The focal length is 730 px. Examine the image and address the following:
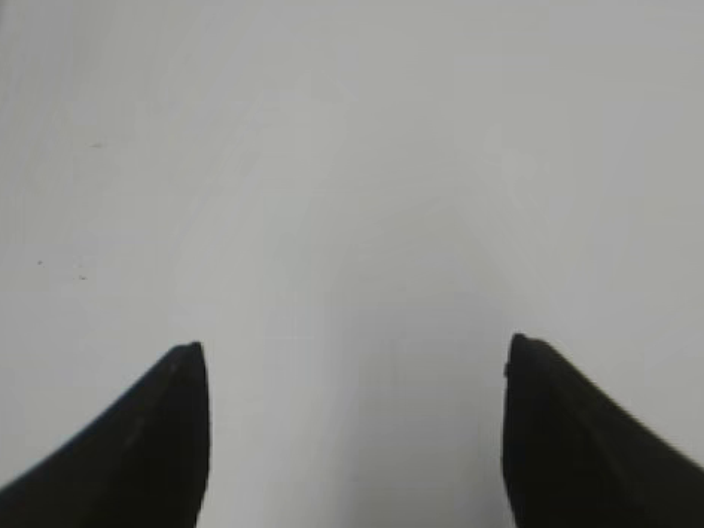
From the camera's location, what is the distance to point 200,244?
0.402 metres

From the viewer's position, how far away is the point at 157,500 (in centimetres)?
9.4

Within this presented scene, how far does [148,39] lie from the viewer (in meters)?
0.494

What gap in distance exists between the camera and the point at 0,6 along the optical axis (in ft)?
1.693

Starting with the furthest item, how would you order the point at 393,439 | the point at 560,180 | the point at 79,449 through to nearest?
the point at 560,180 → the point at 393,439 → the point at 79,449

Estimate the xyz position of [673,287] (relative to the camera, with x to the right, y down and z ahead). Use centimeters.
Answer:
(16.5, 1.2, 37.6)

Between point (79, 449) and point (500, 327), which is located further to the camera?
point (500, 327)

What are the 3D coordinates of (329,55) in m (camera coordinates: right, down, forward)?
(-0.015, -0.138, 0.479)

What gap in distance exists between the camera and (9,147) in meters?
0.446

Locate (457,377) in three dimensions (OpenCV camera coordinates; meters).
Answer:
(0.051, 0.055, 0.355)

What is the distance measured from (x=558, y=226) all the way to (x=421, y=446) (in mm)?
146

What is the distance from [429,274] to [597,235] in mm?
95

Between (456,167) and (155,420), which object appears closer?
(155,420)

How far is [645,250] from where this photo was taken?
389 mm

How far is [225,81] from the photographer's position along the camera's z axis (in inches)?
18.50

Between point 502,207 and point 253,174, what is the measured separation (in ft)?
0.474

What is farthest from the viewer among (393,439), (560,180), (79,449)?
(560,180)

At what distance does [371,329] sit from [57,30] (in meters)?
0.315

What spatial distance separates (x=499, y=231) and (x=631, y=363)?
9.6 cm

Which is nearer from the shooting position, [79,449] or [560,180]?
[79,449]

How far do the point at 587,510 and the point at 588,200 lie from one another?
0.344 meters

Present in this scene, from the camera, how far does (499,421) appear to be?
1.124 ft

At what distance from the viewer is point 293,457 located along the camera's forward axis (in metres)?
0.338
